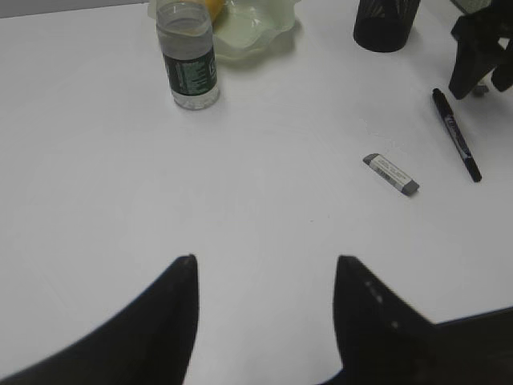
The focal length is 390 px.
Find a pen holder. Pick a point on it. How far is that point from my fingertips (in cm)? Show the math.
Where the fingertips would meet: pixel (264, 282), depth ≈ 12.0 cm
Pen holder: pixel (383, 23), depth ≈ 53.0 cm
Forward = object depth − fingertip depth = 53.0 − 12.0 = 41.0 cm
Right of the fingertips ≈ 16.7 cm
Down from the fingertips ≈ -23.8 cm
Straight-line distance = √(forward² + right² + down²) = √(41.0² + 16.7² + (-23.8)²) = 50.3 cm
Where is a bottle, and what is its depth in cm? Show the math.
Location: (184, 26)
Opposite edges: (164, 56), (213, 50)
Apparent span = √((213 − 164)² + (56 − 50)²) = 49 px
True span ≈ 5.5 cm
Distance from the camera = focal length × true span / apparent span = 390 × 5.5 / 49 = 43.8 cm
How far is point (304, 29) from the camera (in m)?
0.595
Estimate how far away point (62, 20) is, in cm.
61.3
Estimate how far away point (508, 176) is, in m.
0.429
